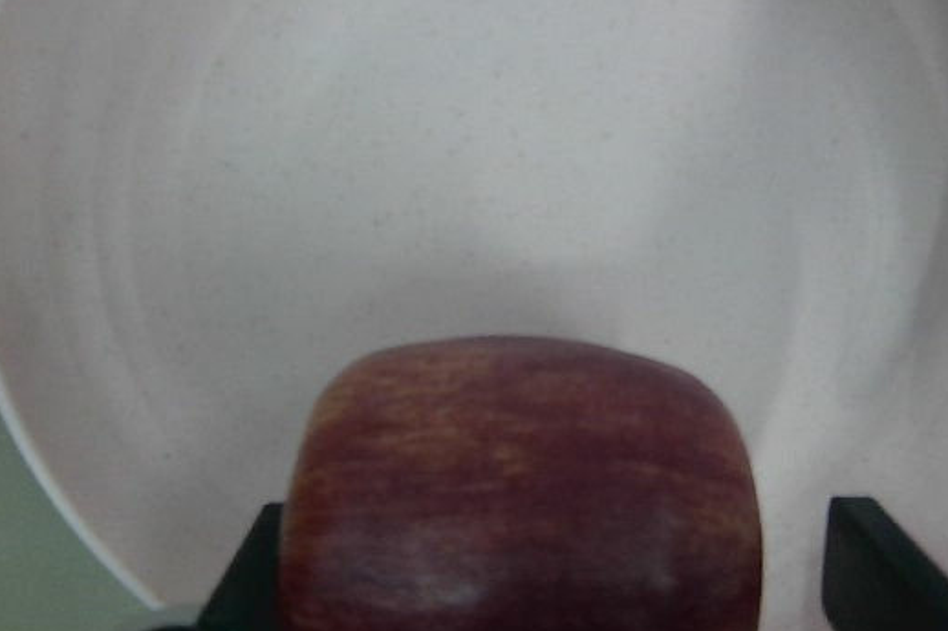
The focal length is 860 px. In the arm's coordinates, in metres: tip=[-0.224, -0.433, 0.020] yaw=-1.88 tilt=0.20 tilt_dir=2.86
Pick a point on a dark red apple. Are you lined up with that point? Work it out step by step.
Dark red apple: at (522, 527)
Going straight down, the gripper lands at: (559, 458)
Offset right in the picture ≈ -0.007 m
Offset up in the picture ≈ 0.033 m (measured parallel to the ground, though from here the point appears below the landing spot)
Picture right, in the arm's axes = (cos(yaw), sin(yaw)) = (cos(-1.88), sin(-1.88)) = (-0.304, -0.953)
Picture up, in the arm's axes = (-sin(yaw), cos(yaw)) = (0.953, -0.304)
Move = offset right × picture right + offset up × picture up = -0.007 × (-0.304, -0.953) + 0.033 × (0.953, -0.304) = (0.034, -0.003) m
New position = tip + move = (-0.224, -0.433) + (0.034, -0.003) = (-0.190, -0.436) m
Length of the move = √(0.034² + (-0.003)²) = 0.034 m
Lined up (within 0.02 m)? 0.034 ≥ 0.02, so no
